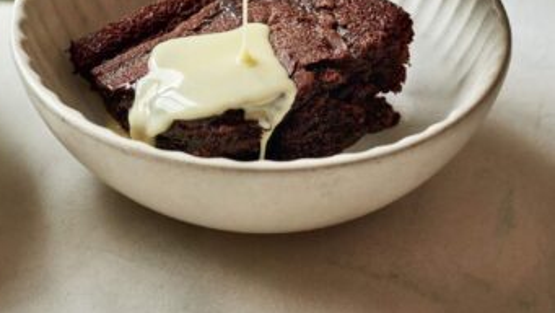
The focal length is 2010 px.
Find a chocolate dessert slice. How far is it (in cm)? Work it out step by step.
Pixel: (305, 44)
Opposite edges: (74, 61), (406, 61)
Span in the image = 406 - 74 = 332 px
True span ≈ 10.9 cm
Distance = focal length * true span / span in the image = 2010 * 10.9 / 332 = 66.0 cm
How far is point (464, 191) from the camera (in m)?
0.657
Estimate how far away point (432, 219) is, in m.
0.644
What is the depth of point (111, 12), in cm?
72.0
